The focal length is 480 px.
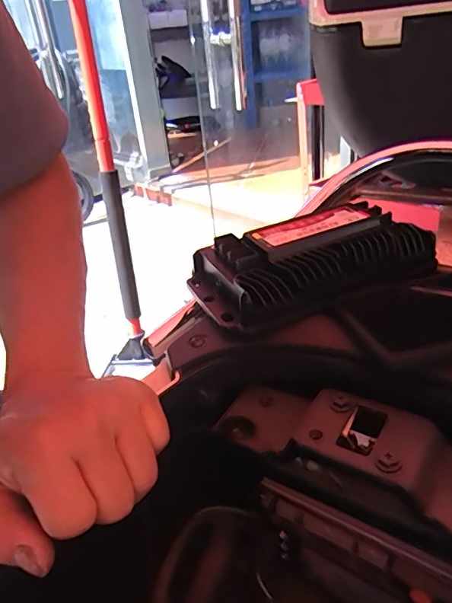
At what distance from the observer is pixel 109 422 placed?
248 mm

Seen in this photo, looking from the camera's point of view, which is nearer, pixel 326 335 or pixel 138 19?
pixel 326 335

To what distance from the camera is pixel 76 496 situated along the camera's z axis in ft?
0.740

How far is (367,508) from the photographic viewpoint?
28.7 cm

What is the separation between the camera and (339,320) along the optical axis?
30.6 cm

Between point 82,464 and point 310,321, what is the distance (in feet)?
0.521

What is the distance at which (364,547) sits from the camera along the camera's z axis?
0.309m

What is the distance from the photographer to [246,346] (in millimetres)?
311

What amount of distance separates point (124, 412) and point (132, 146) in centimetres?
275.9

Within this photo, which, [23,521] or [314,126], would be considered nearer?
[23,521]

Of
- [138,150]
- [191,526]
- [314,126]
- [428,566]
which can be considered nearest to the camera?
[428,566]

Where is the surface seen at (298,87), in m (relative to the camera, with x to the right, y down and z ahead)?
(0.201, -0.592, 1.340)

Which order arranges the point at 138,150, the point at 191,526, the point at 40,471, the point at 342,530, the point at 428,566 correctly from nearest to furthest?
the point at 40,471 → the point at 428,566 → the point at 342,530 → the point at 191,526 → the point at 138,150

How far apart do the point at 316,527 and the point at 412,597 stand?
0.067 meters

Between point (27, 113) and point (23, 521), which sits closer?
point (23, 521)

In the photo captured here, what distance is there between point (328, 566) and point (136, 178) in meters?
2.668

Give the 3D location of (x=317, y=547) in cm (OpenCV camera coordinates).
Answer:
(6.2, 16.7, 32.7)

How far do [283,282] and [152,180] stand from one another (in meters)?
2.545

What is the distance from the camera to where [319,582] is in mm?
348

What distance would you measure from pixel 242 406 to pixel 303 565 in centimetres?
13.2

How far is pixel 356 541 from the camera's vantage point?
312mm

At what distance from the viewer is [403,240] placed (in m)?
0.346

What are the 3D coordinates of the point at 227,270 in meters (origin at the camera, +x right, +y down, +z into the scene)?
(0.001, -0.021, 0.336)
